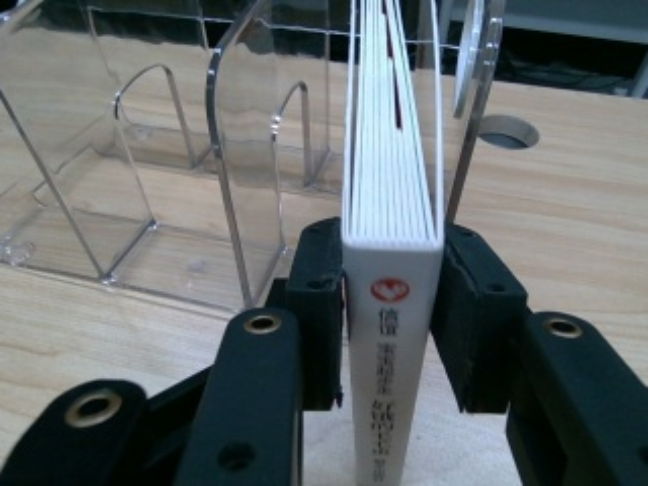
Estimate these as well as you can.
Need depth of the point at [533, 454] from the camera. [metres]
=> 0.067 m, roughly.
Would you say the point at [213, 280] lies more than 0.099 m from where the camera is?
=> yes
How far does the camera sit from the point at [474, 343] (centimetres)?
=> The depth is 7.6 cm.
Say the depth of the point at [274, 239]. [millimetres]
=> The depth is 224 mm.
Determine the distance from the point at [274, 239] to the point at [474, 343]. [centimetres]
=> The distance is about 15.8 cm.
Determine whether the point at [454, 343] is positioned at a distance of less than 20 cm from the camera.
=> yes
